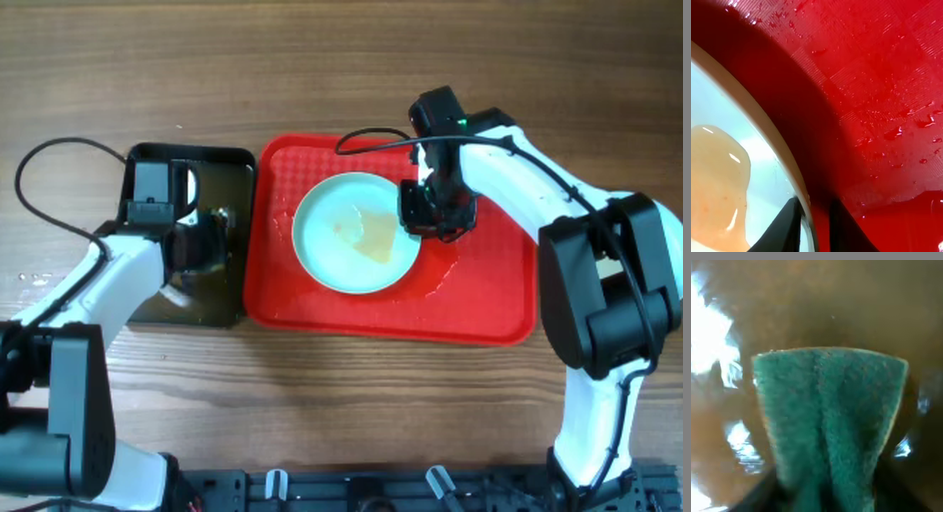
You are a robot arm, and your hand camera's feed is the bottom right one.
Looking at this frame, how far are the fingertips from the green sponge at pixel x=829, y=414? Reply in plain English.
0.025 meters away.
